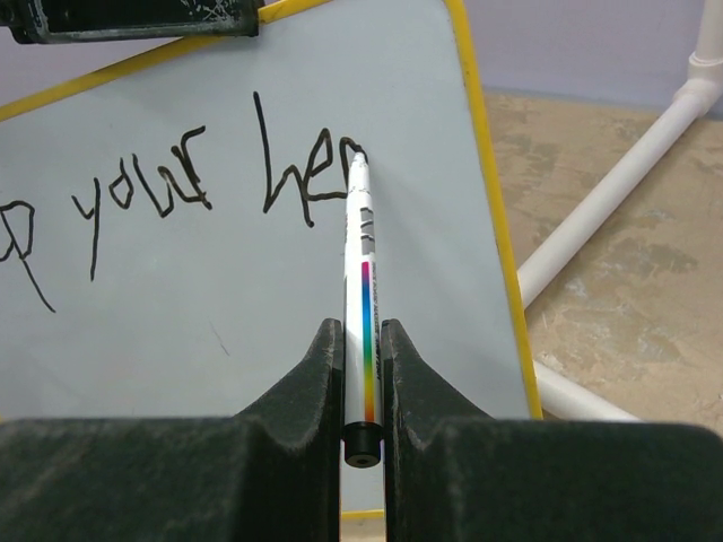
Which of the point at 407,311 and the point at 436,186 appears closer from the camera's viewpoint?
the point at 436,186

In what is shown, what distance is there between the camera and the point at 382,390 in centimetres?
12.1

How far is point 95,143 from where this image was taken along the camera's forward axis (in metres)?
0.235

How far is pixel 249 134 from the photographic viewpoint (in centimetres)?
22.0

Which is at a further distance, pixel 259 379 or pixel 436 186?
pixel 259 379

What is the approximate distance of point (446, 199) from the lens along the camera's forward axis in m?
0.216

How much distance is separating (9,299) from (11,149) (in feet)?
0.296

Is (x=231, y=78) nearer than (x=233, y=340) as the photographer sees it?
Yes

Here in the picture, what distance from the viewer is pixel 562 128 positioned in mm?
528

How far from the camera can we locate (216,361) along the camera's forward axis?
27.3cm

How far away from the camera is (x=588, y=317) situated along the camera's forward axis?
36.6cm

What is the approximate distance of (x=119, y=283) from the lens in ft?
0.865

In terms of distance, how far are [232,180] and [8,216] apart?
0.425 ft

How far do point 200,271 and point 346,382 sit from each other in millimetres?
153

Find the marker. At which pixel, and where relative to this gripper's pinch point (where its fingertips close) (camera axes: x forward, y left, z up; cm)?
(357, 243), offset (2.0, 0.2, 3.8)

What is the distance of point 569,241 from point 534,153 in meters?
0.162

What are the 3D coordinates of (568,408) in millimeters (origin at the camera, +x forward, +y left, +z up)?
(303, -130, -86)

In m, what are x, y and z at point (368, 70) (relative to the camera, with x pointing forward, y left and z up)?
(0.201, -0.003, 0.082)
